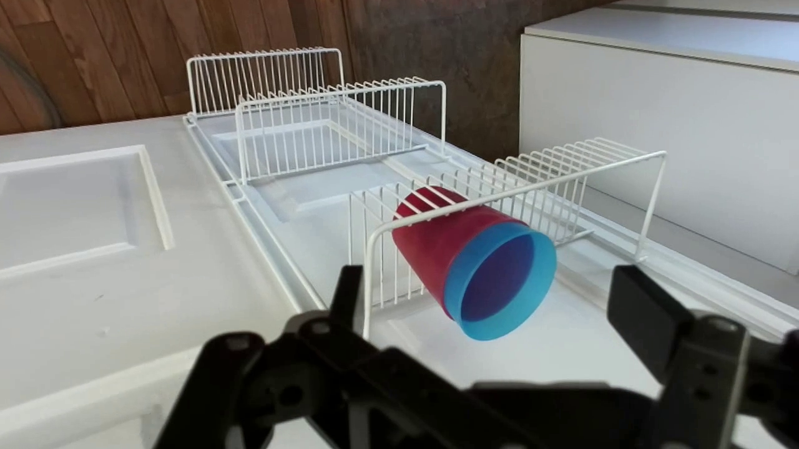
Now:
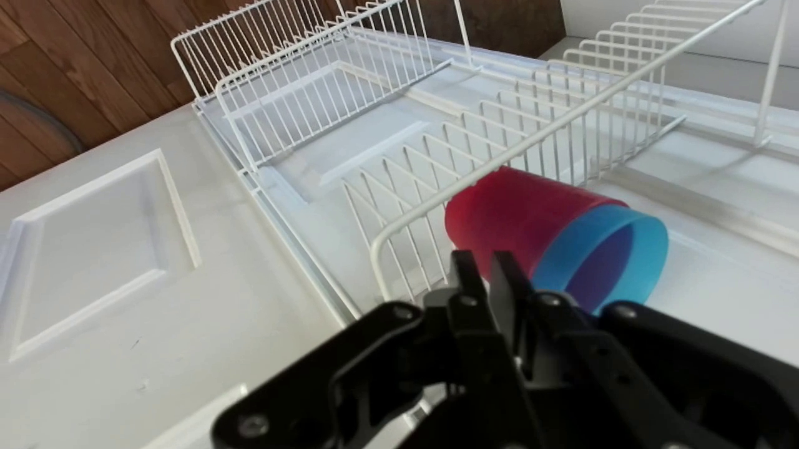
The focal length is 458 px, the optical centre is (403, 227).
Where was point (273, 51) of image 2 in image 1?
[276, 95]
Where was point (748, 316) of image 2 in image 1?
[606, 365]
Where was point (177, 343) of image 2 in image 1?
[142, 305]
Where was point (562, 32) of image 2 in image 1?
[516, 151]
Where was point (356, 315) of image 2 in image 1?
[321, 308]
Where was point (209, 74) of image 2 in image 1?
[209, 96]
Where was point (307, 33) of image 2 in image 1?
[309, 90]
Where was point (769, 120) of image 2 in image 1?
[646, 244]
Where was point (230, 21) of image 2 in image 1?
[243, 59]
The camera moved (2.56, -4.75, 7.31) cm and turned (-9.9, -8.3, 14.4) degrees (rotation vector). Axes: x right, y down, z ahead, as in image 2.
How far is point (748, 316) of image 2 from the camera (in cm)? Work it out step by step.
Same point in image 1: (606, 365)
Lens distortion: small
Without the rotation = (606, 365) rotated by (9.9, 8.3, -14.4) degrees = (704, 225)
Parallax in y = 225 - 316 = -91 px
Pixels from centre = 225 - 227 = -2 px
Depth = (focal length * move down - pixels from centre * move ahead) / parallax = (458 * (-4.75) - (-2) * 7.31) / (-91) = (-2175.5 - (-14.62)) / (-91) = -2160.88 / (-91) = 23.7 cm
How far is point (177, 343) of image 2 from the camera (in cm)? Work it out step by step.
Same point in image 1: (142, 305)
Lens distortion: small
Without the rotation = (142, 305) rotated by (9.9, 8.3, -14.4) degrees = (243, 272)
Parallax in y = 272 - 343 = -71 px
Pixels from centre = 272 - 227 = 45 px
Depth = (focal length * move down - pixels from centre * move ahead) / parallax = (458 * (-4.75) - 45 * 7.31) / (-71) = (-2175.5 - 328.95) / (-71) = -2504.45 / (-71) = 35.3 cm
